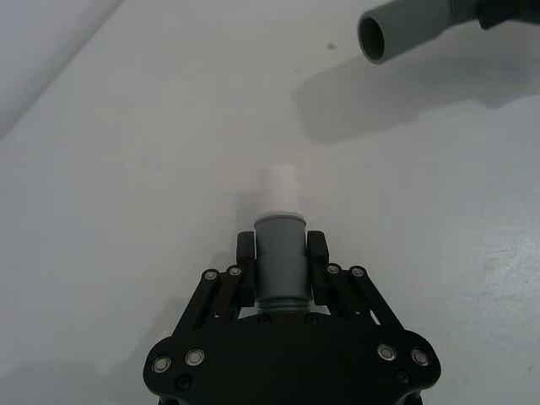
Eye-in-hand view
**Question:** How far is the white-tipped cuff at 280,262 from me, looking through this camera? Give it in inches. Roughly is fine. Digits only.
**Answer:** 6

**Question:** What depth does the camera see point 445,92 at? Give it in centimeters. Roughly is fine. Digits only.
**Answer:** 21

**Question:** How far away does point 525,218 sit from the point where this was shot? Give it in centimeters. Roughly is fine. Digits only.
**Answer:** 17

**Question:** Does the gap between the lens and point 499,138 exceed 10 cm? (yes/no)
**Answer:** yes

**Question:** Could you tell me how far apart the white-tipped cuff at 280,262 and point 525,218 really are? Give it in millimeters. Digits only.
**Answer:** 136

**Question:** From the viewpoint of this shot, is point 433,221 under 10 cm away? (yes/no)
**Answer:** no

